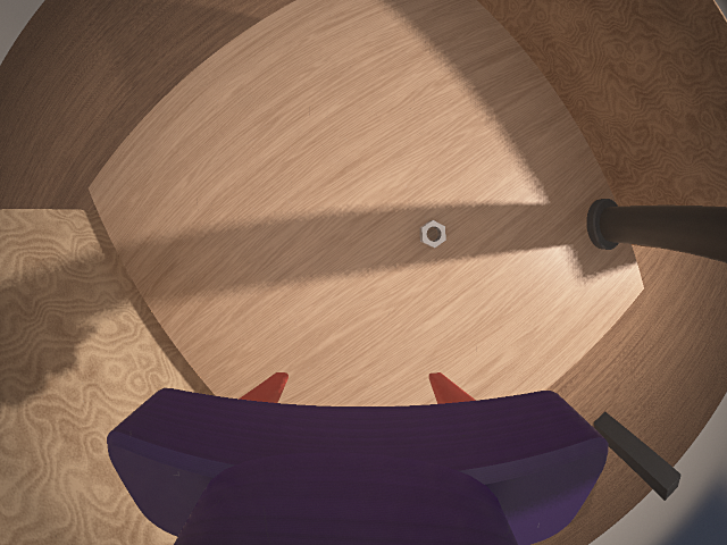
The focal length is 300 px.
how far between the spot at (242, 126) and the nut at (440, 232)
Answer in millimetres. Tell me briefly.

It comes to 324 millimetres.

What distance separates the nut at (440, 232) from the camera (millimetres)? Tell me briefly.

Around 388 millimetres.

the depth at the spot at (644, 186) (millimetres)? Tell me briefly.

It's roughly 427 millimetres from the lens.

What's the z-distance of the spot at (325, 56) from the camera (millimetres)? Tell me briefly.

Around 360 millimetres.

Report the depth value at the spot at (242, 126). Answer in millimetres. Tell me briefly.

Roughly 373 millimetres from the viewpoint.

So how far away from us is the spot at (367, 133) in this picture (millimetres)? Tell me briefly.

Somewhere near 380 millimetres.

How far do you reckon the spot at (35, 302) is from the spot at (367, 133) (millimetres)? Tell me briefly.

roughly 559 millimetres

Can you tell how far the spot at (35, 302) is from the camera (millimetres)? Tell me briefly.

Somewhere near 238 millimetres.

